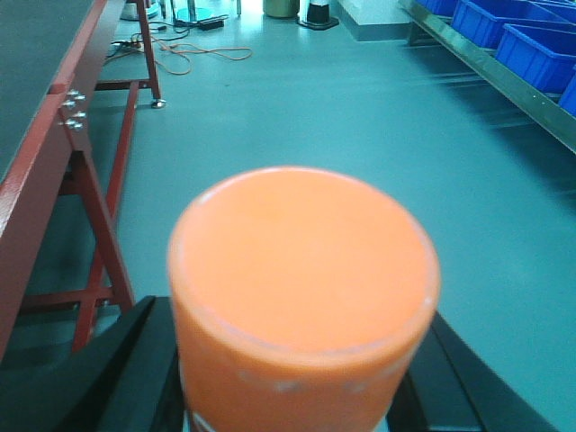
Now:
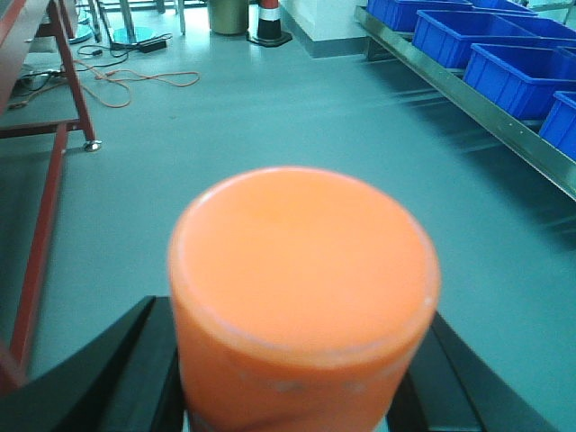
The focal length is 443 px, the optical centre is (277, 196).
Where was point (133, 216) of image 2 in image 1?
[188, 162]
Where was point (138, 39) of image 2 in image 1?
[198, 18]
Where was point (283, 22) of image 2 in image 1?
[332, 7]
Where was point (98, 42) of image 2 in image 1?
[163, 19]
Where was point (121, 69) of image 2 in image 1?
[183, 43]
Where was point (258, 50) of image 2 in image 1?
[307, 33]
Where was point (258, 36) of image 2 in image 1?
[307, 20]
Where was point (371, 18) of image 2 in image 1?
[414, 4]
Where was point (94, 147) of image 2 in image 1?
[159, 105]
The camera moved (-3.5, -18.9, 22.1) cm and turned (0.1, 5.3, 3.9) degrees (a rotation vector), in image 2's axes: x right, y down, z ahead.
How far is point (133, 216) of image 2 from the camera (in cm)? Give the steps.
In image 1: (188, 162)
Lens distortion: small
Without the rotation = (188, 162) rotated by (-0.1, -5.3, -3.9) degrees = (142, 170)
Shift in y = 170 − 216 = -46 px
Pixels from centre = 170 − 196 = -26 px
Depth = (focal length × move down − pixels from centre × move ahead) ÷ shift = (443 × (-18.9) − (-26) × 22.1) ÷ (-46) = (-8372.7 − (-574.6)) ÷ (-46) = -7798.1 ÷ (-46) = 169.5 cm
